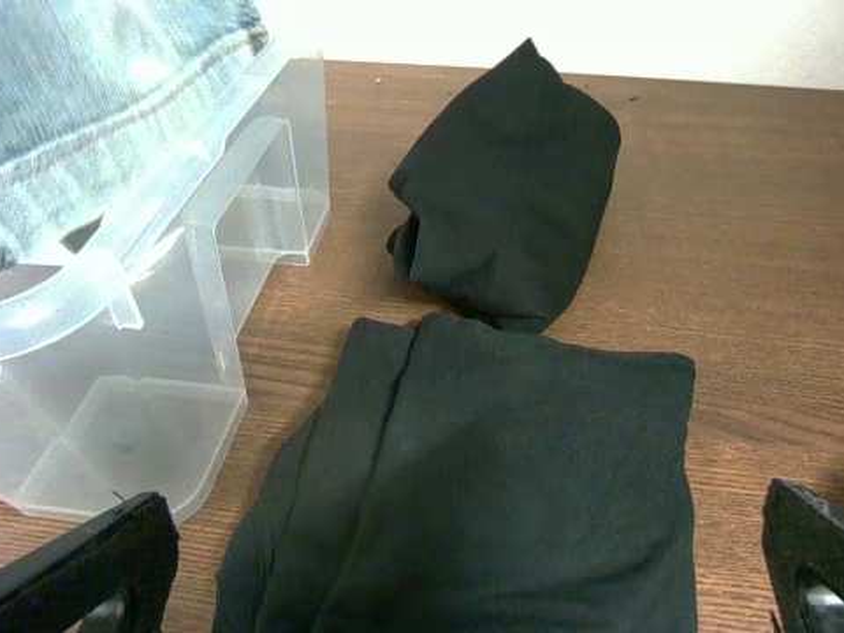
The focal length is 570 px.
The gap from the gripper tips to the folded black garment near <486, 475> is around 5 inches.
